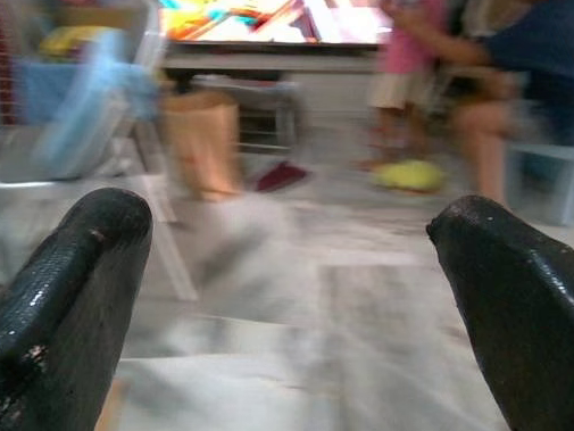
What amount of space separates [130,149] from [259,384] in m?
0.60

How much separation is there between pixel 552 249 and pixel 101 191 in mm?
79

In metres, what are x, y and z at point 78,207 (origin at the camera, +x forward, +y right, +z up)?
(0.081, -0.038, 0.001)

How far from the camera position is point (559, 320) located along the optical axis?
0.07 m

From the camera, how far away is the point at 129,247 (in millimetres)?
86

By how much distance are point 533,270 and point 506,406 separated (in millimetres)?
26

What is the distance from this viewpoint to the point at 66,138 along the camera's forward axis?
91.4cm

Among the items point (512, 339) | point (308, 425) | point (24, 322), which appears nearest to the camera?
point (24, 322)

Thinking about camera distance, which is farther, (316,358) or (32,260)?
(316,358)

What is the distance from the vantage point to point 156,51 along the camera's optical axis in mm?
922

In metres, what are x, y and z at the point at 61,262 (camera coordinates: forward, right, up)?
(0.066, -0.033, -0.007)

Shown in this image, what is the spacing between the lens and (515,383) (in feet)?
0.26

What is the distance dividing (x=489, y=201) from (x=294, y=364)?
1.08m

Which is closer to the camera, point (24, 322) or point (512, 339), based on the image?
point (24, 322)

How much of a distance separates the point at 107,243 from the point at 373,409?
105.9cm

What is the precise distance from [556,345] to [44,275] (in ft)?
0.24

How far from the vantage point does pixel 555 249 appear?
77 mm

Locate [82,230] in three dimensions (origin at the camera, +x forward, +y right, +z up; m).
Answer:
(0.074, -0.034, -0.002)

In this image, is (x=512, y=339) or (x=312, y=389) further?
(x=312, y=389)

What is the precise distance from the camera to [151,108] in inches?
38.63

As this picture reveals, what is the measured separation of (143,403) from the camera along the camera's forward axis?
1.01 metres

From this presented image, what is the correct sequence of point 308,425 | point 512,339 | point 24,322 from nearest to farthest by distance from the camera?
point 24,322 < point 512,339 < point 308,425

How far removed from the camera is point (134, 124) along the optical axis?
1.01m
